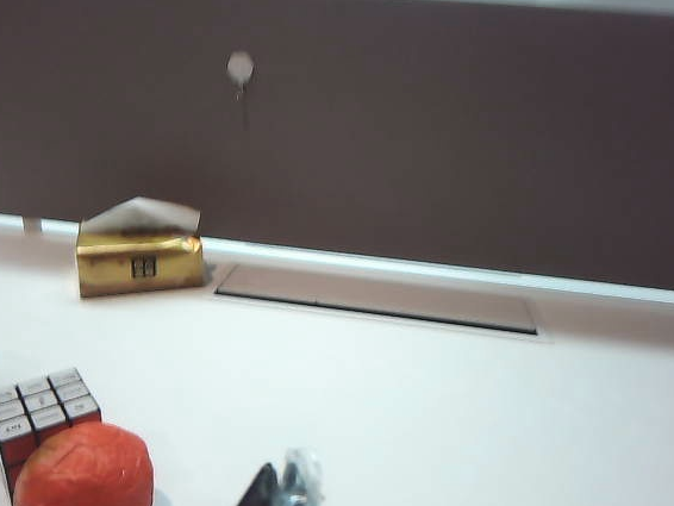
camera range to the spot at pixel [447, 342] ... 56.7 cm
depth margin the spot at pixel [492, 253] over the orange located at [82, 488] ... 42.2 cm
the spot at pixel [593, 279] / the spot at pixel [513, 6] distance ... 34.3 cm
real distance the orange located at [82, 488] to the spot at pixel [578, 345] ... 49.2 cm
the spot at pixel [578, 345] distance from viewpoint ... 57.9 cm
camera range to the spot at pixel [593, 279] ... 69.2 cm
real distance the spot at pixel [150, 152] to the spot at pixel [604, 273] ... 60.0 cm
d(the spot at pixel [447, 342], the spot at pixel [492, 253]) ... 18.1 cm
